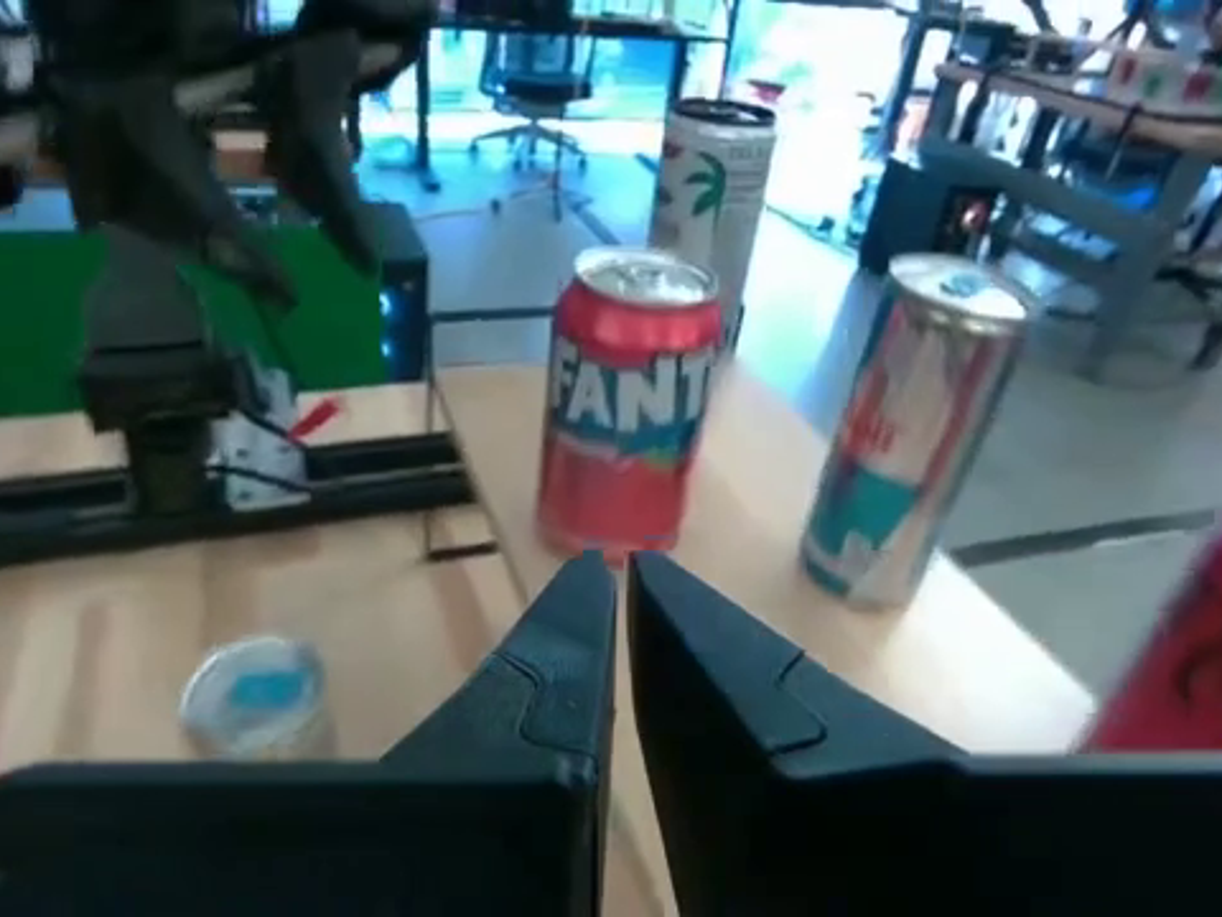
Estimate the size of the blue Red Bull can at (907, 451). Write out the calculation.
Actual size ≈ 13.6 cm
Opposite edges: (858, 601), (969, 263)
Apparent size = √((969 − 858)² + (601 − 263)²) = 356 px
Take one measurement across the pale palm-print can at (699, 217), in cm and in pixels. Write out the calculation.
Actual size ≈ 5.3 cm
Opposite edges: (653, 209), (755, 228)
Apparent size = √((755 − 653)² + (228 − 209)²) = 104 px
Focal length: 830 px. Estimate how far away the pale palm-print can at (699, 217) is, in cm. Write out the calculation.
Distance from the camera = focal length × actual size / apparent size = 830 × 5.3 / 104 = 42.3 cm
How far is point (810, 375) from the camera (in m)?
2.747
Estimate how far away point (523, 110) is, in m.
3.983
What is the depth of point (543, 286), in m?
3.147
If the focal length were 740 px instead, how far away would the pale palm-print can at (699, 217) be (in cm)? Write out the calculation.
Distance from the camera = focal length × actual size / apparent size = 740 × 5.3 / 104 = 37.7 cm
